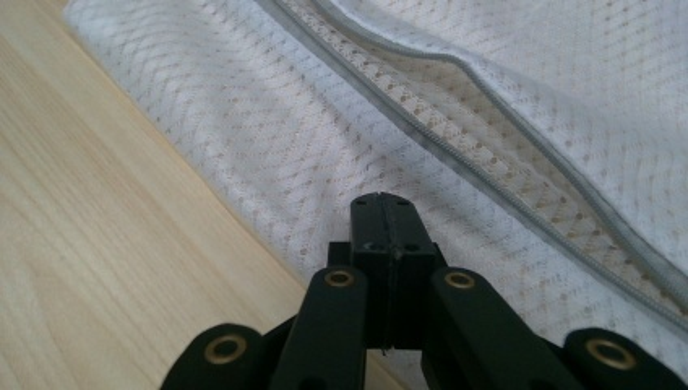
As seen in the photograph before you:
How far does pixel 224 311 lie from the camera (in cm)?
10.6

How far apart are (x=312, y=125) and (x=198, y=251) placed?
0.058m

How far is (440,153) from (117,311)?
4.47 inches

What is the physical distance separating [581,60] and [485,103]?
0.054m

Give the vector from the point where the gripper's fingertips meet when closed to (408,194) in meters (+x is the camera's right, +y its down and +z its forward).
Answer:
(0.013, -0.007, 0.008)

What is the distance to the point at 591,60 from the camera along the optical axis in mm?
142

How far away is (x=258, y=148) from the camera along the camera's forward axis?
12.4cm

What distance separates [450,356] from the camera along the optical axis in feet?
0.205

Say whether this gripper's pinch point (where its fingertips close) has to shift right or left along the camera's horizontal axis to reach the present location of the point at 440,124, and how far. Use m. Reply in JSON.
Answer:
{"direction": "right", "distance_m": 0.025}

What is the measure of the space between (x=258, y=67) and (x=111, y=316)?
98mm

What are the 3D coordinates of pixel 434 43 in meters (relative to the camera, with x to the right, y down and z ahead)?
(0.035, -0.058, 0.134)

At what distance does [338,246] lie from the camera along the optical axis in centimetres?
8.7

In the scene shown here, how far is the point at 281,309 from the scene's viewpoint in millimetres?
106

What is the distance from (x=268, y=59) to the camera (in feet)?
0.449

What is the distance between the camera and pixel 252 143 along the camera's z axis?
12.5cm

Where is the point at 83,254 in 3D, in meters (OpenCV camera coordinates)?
(-0.082, 0.019, 0.111)

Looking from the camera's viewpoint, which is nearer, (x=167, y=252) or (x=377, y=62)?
(x=167, y=252)

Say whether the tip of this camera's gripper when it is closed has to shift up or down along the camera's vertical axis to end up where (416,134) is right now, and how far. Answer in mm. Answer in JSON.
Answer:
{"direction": "up", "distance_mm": 28}

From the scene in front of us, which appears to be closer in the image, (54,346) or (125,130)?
(54,346)

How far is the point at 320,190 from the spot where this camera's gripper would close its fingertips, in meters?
0.020

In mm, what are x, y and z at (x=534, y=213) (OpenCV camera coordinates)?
(63, 6, 115)

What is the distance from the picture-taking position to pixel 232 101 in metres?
0.130

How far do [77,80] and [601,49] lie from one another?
8.24 inches

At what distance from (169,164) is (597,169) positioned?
0.147 m
